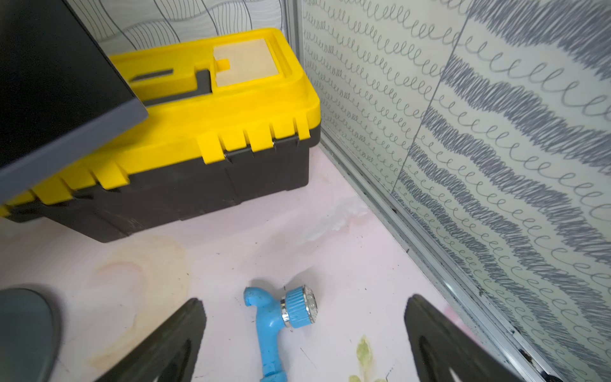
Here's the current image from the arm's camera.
Seen from the hand camera, aiming at the blue hose nozzle located at (x=274, y=317) calls for a shift down.
The left-right offset of the blue hose nozzle located at (x=274, y=317) with respect to the end effector is 3.2 cm left.
To be level with the blue hose nozzle located at (x=274, y=317), the gripper must still advance 8.8 cm.
